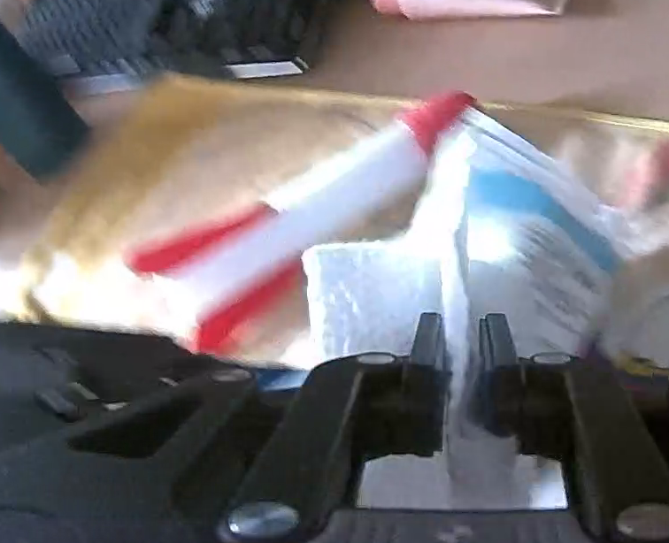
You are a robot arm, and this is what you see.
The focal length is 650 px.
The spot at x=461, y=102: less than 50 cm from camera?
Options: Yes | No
Yes
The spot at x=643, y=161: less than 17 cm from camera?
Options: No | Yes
No
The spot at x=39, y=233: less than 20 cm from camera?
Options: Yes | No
No
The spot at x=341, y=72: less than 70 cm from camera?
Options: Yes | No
Yes
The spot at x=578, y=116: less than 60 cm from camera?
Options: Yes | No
Yes
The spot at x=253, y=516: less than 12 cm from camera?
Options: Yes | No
Yes
